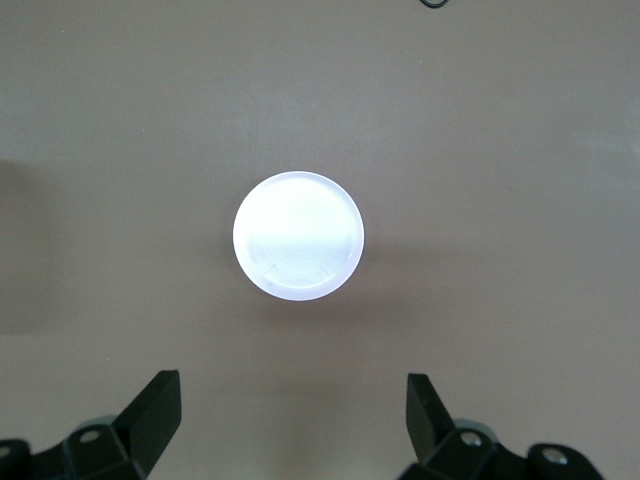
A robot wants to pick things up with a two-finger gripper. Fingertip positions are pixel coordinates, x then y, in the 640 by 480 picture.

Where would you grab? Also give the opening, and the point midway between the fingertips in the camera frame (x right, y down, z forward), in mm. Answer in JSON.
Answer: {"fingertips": [[303, 238], [362, 256]], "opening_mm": 90, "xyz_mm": [16, 8, 565]}

